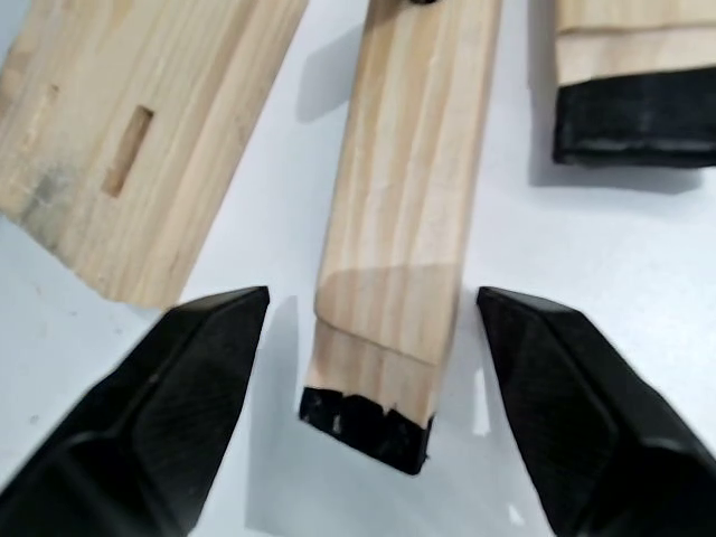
camera-to-spot at pixel (451, 204) distance (cm): 9
farthest of the spot at pixel (443, 38) and the spot at pixel (97, 79): spot at pixel (97, 79)
est. distance the spot at pixel (451, 204) to the spot at pixel (550, 143) (cm): 4
3D dist the spot at pixel (97, 79) to the spot at pixel (680, 72) (cm): 21
range the spot at pixel (443, 38) to the spot at pixel (592, 148) (cm): 5
the spot at pixel (550, 143) z distance from camera (cm): 10
